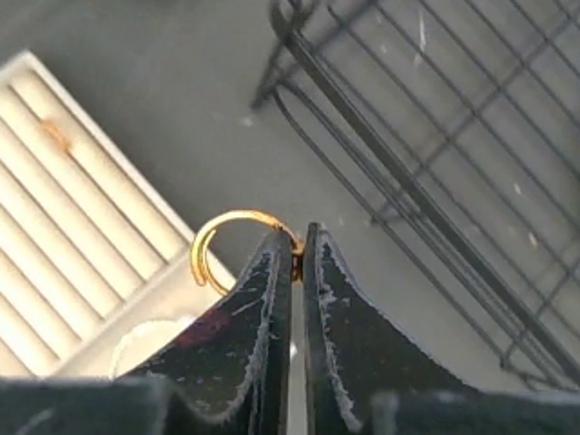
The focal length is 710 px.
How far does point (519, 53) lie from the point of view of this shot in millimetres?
476
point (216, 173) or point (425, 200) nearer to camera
point (425, 200)
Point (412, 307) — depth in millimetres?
452
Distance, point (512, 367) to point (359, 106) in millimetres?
192
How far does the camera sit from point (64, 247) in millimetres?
405
